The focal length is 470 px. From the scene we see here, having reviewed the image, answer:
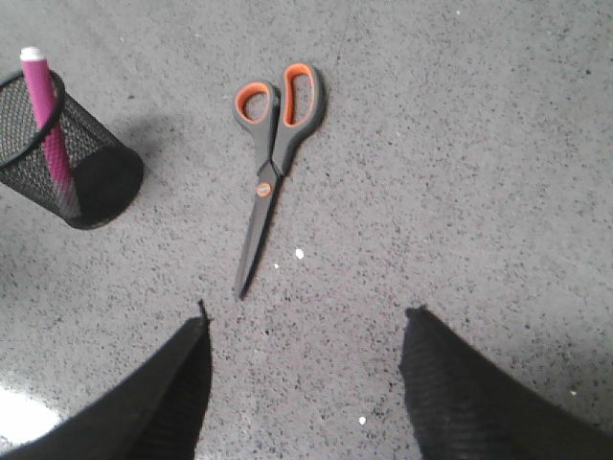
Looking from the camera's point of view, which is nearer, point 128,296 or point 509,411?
point 509,411

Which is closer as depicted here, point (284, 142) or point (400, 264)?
point (400, 264)

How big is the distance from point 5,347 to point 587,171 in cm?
42.5

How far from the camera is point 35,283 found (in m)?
0.381

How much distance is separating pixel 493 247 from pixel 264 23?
298 mm

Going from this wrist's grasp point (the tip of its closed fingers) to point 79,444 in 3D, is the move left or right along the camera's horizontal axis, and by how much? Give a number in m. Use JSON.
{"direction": "left", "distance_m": 0.032}

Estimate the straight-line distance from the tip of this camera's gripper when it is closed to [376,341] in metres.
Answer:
0.167

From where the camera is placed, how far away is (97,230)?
385 millimetres

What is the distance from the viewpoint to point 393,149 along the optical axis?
0.332 metres

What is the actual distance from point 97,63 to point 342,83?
28.2 cm

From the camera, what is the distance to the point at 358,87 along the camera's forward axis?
0.369 m

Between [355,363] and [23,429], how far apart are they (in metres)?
0.237

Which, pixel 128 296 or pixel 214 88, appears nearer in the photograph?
pixel 128 296

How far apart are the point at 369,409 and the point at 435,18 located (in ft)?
0.972

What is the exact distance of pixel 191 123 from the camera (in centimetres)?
41.0

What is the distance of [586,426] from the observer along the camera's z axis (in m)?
0.067

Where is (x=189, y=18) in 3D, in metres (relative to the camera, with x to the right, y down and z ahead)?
(-0.123, -0.205, 0.481)

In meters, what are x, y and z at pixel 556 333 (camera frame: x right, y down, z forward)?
(0.129, 0.060, 0.248)

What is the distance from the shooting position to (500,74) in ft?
1.089

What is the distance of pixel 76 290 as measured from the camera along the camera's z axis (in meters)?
0.364

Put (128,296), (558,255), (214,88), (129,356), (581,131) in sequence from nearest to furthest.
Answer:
1. (558,255)
2. (581,131)
3. (129,356)
4. (128,296)
5. (214,88)

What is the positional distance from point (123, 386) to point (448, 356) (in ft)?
0.194

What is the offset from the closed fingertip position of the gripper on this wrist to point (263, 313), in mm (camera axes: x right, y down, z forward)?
(-31, 29, 189)

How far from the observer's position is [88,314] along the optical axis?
350 millimetres

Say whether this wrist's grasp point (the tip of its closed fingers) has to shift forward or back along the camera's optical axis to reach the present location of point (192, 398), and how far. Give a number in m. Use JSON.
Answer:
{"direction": "back", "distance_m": 0.022}

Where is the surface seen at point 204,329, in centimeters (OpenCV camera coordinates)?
(-2.4, 2.5, 10.8)

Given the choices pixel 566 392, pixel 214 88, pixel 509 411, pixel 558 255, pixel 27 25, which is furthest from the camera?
pixel 27 25
